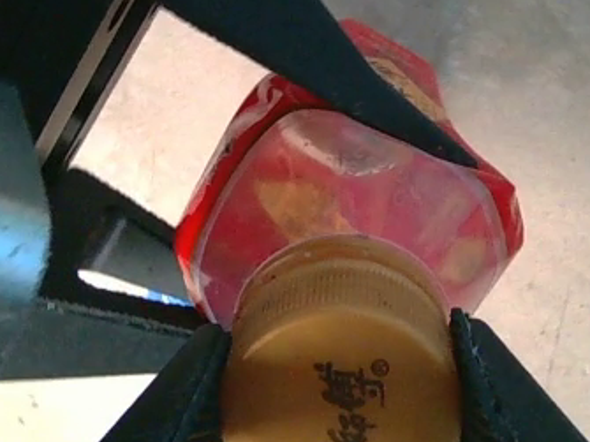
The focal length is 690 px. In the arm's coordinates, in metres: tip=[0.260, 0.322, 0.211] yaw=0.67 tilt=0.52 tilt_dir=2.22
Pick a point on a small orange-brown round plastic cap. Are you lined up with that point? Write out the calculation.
Small orange-brown round plastic cap: at (340, 386)
Going straight down, the gripper lands at: (342, 357)
Offset right in the picture ≈ 0.000 m
Offset up in the picture ≈ 0.001 m
Picture right, in the arm's axes = (cos(yaw), sin(yaw)) = (cos(0.67), sin(0.67)) = (0.784, 0.621)
Picture up, in the arm's axes = (-sin(yaw), cos(yaw)) = (-0.621, 0.784)
Move = offset right · picture right + offset up · picture up = 0.000 · (0.784, 0.621) + 0.001 · (-0.621, 0.784) = (-0.001, 0.001) m
Goal = tip + move = (0.260, 0.322) + (-0.001, 0.001) = (0.259, 0.323) m
Distance to move = √((-0.001)² + 0.001²) = 0.001 m
Lined up (within 0.02 m)? 0.001 < 0.02, so yes
